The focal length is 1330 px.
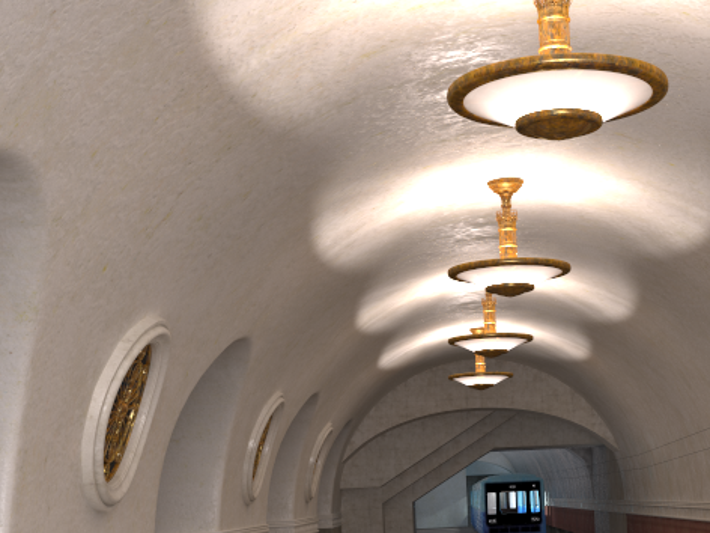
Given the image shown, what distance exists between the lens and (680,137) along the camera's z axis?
29.4 feet

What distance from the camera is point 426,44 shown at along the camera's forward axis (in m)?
7.44

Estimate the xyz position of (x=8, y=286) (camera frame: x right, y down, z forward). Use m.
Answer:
(-1.58, 0.10, 6.32)

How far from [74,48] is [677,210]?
6.57 metres

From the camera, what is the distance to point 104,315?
741 centimetres

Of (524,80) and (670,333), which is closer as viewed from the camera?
(524,80)

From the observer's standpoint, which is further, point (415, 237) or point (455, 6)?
point (415, 237)

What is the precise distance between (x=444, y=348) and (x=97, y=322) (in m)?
15.5

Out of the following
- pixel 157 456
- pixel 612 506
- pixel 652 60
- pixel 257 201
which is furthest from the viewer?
pixel 612 506

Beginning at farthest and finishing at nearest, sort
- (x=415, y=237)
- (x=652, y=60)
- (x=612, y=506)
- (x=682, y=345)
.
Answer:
(x=612, y=506) → (x=682, y=345) → (x=415, y=237) → (x=652, y=60)

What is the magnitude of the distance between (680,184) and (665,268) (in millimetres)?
2784

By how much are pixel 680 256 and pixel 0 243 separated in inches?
290

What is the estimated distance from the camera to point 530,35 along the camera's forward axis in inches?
297

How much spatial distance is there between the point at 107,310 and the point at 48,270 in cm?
113

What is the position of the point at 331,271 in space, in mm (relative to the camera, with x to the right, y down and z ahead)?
(-202, 52, 12045)

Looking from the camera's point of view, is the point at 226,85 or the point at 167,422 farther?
the point at 167,422

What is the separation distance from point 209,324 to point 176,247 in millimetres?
1898

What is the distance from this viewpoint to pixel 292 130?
7.86 m

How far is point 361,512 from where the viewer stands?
2638 cm

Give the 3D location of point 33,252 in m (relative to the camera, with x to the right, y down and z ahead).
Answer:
(-1.42, -0.06, 6.17)

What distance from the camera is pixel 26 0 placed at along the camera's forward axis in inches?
185

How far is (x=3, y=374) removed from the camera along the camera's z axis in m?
6.55

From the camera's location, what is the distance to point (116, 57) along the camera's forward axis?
5.54m
